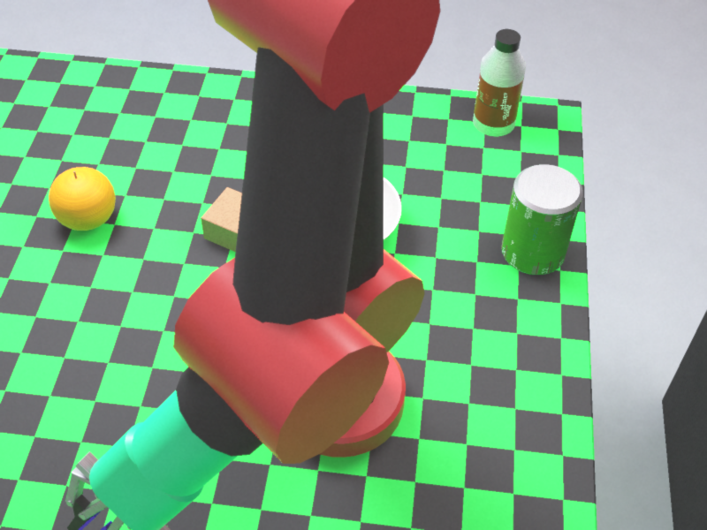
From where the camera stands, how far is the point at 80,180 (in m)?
1.094

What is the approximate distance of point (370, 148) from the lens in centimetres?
67.2

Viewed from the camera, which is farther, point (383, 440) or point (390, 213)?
point (390, 213)

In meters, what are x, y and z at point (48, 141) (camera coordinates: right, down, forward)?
(-0.388, -0.157, 1.232)

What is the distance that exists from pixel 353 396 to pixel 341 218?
0.398ft

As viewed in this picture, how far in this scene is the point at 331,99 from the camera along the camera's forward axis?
0.577 metres

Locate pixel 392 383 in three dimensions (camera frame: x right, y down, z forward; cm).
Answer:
(3.9, 11.9, 96.8)

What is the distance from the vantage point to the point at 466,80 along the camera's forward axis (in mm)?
2420

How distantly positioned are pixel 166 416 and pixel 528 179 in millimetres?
524

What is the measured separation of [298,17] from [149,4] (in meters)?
2.183

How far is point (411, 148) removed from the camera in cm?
123.2

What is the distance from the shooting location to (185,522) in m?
0.909

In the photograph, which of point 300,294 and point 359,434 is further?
point 359,434

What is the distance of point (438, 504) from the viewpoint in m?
0.924

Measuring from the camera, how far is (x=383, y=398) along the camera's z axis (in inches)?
37.66

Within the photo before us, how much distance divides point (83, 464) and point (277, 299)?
24.9 centimetres

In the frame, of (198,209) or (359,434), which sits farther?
(198,209)

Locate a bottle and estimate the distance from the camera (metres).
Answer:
[499,86], 1.184 metres
